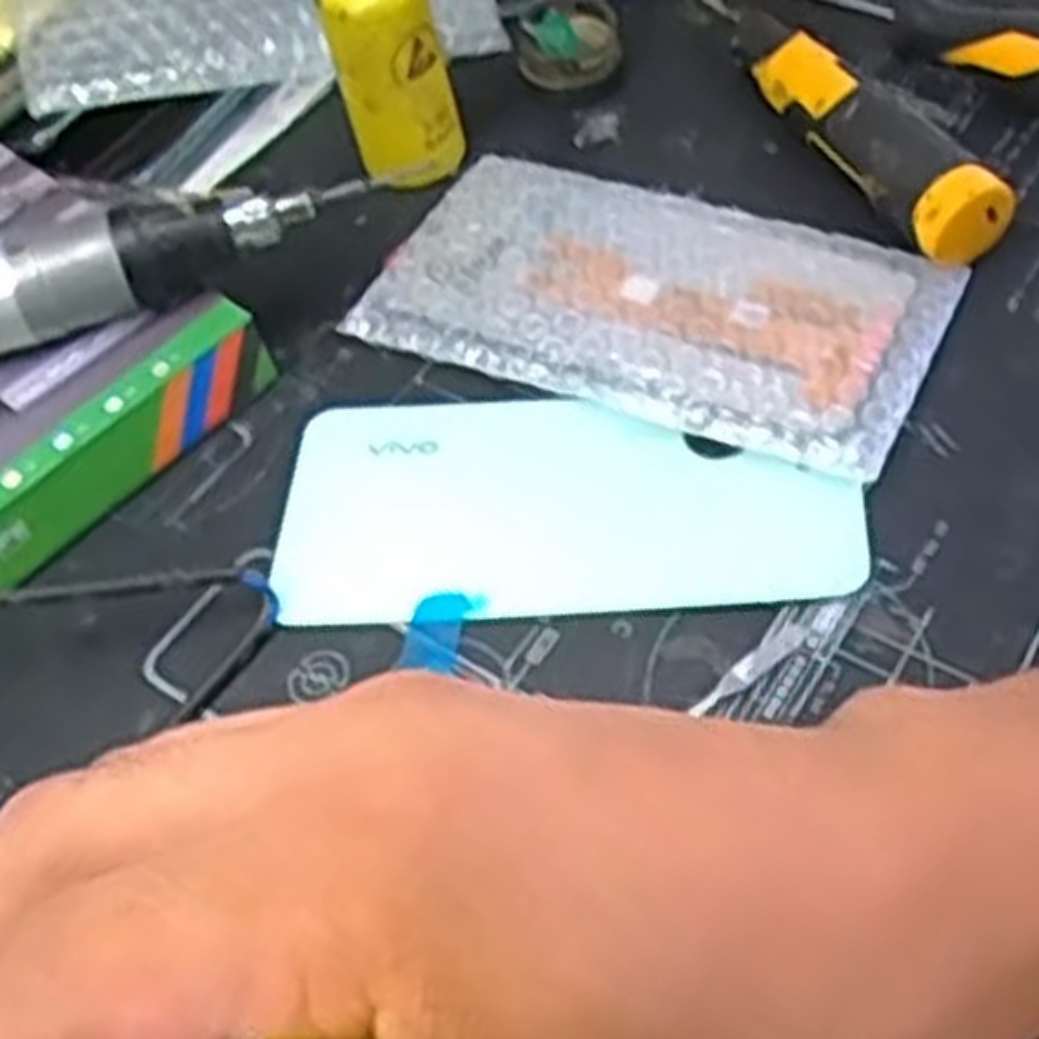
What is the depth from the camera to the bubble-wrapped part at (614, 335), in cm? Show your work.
Edge pixels: (408, 236), (923, 382)
Actual span across the line of sight ~ 16.6 cm
Span in the image = sqrt((923 - 408)**2 + (382 - 236)**2) = 535 px
Focal length ~ 1430 px
Depth = focal length * actual span / span in the image = 1430 * 16.6 / 535 = 44.4 cm
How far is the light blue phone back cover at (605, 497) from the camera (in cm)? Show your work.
Edge pixels: (281, 520), (862, 493)
Actual span across the line of sight ~ 16.5 cm
Span in the image = sqrt((862 - 281)**2 + (520 - 493)**2) = 582 px
Depth = focal length * actual span / span in the image = 1430 * 16.5 / 582 = 40.5 cm
